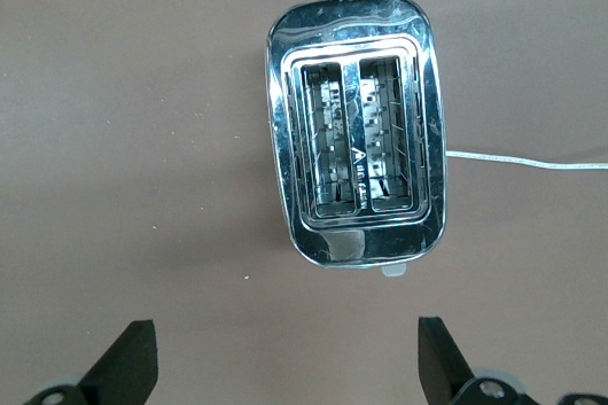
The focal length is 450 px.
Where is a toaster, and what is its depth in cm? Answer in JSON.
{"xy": [356, 141], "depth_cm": 40.6}
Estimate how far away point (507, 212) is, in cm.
58.2
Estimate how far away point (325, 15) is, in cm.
38.3
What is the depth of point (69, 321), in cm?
64.1
